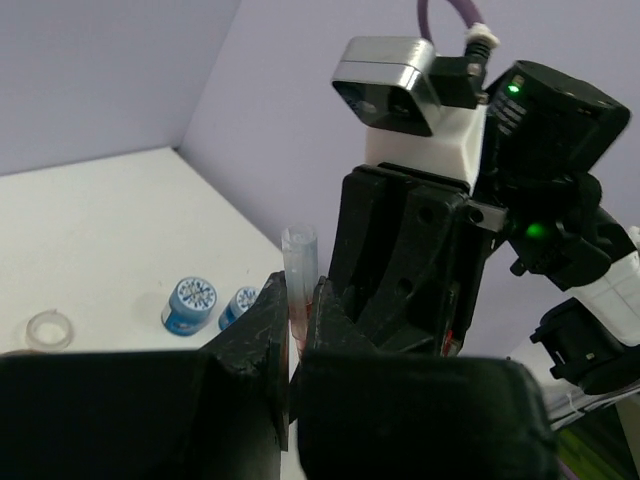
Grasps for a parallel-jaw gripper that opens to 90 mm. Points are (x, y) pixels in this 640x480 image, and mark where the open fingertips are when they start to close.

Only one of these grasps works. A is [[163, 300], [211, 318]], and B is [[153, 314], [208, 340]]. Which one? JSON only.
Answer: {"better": "A", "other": "slips"}

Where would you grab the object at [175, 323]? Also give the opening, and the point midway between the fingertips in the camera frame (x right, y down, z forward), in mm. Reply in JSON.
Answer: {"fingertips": [[164, 292], [213, 318]], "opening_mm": 83, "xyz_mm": [-198, 94, 595]}

